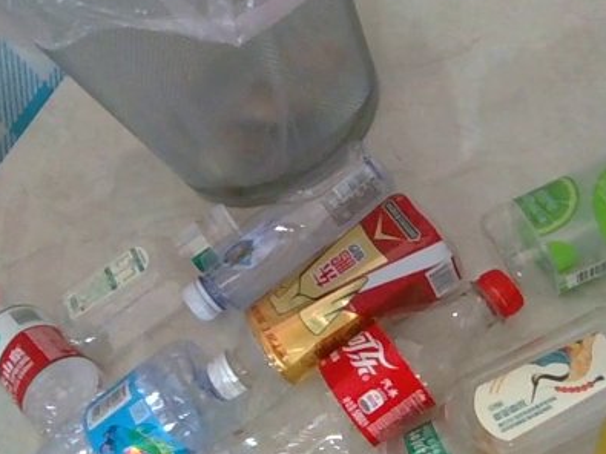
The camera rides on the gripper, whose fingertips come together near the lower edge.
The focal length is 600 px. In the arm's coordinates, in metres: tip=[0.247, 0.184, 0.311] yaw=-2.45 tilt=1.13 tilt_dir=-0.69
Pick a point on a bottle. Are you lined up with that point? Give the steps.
Bottle: pixel (51, 381)
Where the gripper would land, going straight down: below the image
Offset right in the image: about -0.292 m
Offset up in the image: about 0.147 m
Image right, in the arm's axes = (cos(yaw), sin(yaw)) = (cos(-2.45), sin(-2.45)) = (-0.770, -0.638)
Image up, in the arm's axes = (-sin(yaw), cos(yaw)) = (0.638, -0.770)
Move = offset right * image right + offset up * image up = -0.292 * (-0.770, -0.638) + 0.147 * (0.638, -0.770) = (0.319, 0.073) m
Goal = tip + move = (0.247, 0.184) + (0.319, 0.073) = (0.566, 0.257) m
Length of the move = sqrt(0.319^2 + 0.073^2) = 0.327 m
Lined up (within 0.02 m)? 0.327 >= 0.02, so no
